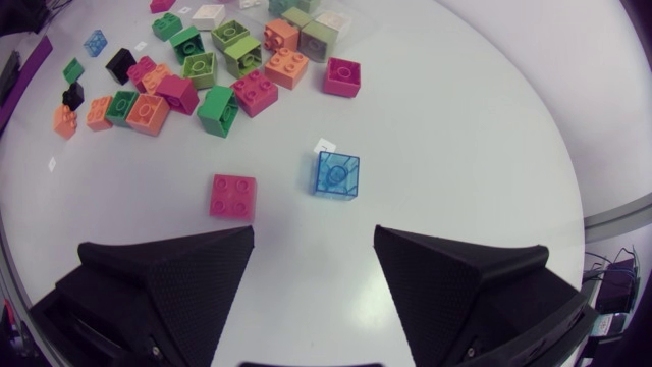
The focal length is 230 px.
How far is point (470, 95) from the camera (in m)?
0.26
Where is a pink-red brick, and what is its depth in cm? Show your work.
Position in the image: (233, 196)
Opposite edges: (230, 220), (236, 175)
Apparent span = √((236 − 230)² + (220 − 175)²) = 45 px
Physical span ≈ 3.2 cm
Depth = focal length × physical span ÷ apparent span = 230 × 3.2 ÷ 45 = 16.4 cm
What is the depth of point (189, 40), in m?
0.19
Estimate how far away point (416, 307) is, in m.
0.07
